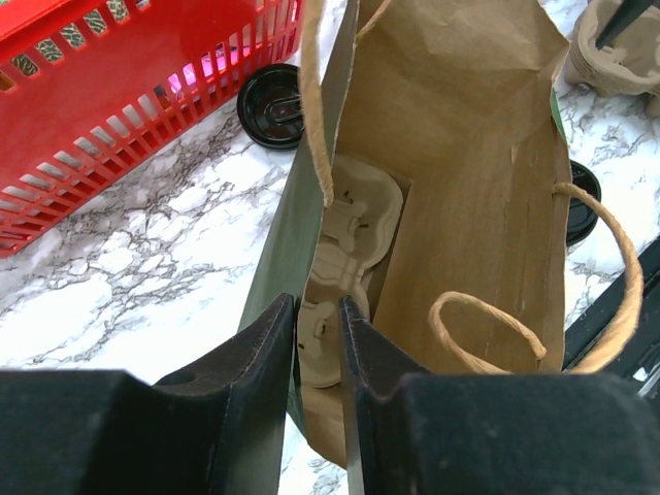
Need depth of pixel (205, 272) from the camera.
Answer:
It's about 41.1cm away.
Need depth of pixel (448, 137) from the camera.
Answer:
It's about 31.3cm away.
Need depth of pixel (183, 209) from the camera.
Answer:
It's about 42.0cm away.
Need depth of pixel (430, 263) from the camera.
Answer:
It's about 30.7cm away.
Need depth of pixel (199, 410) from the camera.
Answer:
It's about 4.7cm away.
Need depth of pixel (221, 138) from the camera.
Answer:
It's about 43.8cm away.
